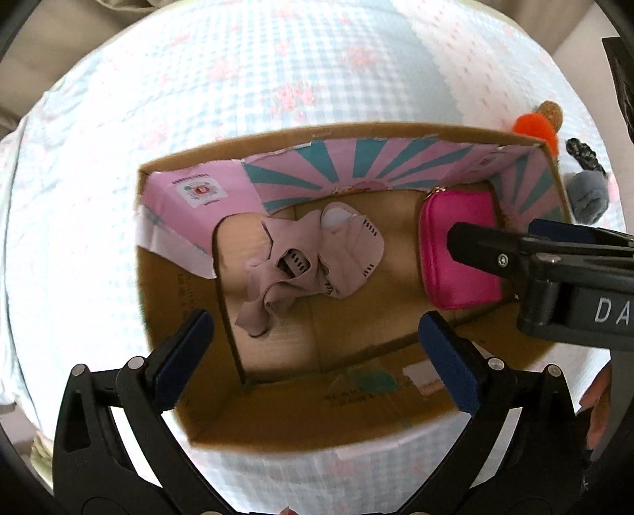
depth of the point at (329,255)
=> Somewhere near 0.170 meters.
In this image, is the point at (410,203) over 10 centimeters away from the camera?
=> yes
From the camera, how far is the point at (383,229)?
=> Approximately 0.185 meters.
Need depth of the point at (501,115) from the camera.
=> 0.203 meters or so.
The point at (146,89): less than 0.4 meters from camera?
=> yes
